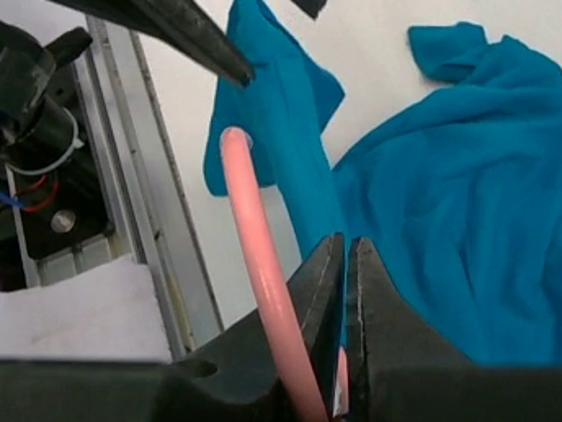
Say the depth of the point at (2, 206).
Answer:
56.8 cm
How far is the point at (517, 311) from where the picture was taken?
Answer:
43.8 cm
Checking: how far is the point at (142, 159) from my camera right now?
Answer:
57.5 cm
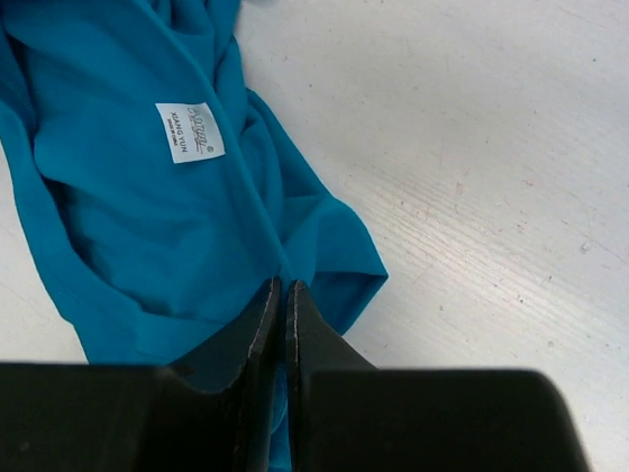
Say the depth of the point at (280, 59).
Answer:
24.2 cm
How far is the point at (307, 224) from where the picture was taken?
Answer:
19.3 cm
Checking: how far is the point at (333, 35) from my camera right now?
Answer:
23.9 cm
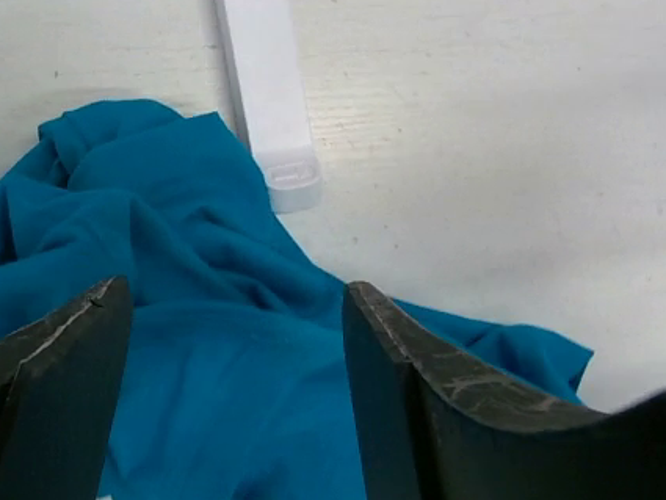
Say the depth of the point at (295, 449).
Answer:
25.4 cm
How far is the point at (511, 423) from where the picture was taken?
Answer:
6.8 cm
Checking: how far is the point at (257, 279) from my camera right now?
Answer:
25.5 cm
